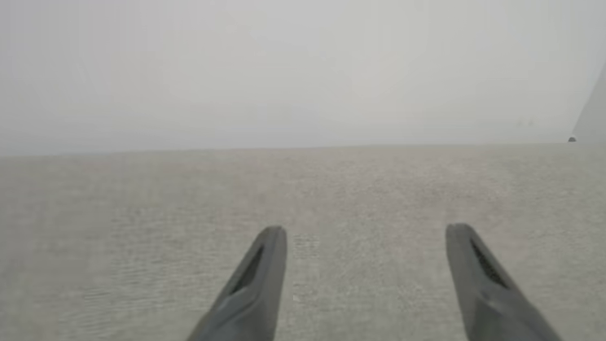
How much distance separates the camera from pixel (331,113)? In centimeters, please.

About 51.6 cm from the camera.

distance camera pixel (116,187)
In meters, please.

It's 0.298 m away.

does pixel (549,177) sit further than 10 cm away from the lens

yes

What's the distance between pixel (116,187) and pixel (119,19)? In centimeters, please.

That's roughly 19.8 cm.

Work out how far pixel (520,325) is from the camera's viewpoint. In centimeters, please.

The depth is 6.7 cm.

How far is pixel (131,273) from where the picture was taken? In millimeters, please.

Looks like 228 mm.

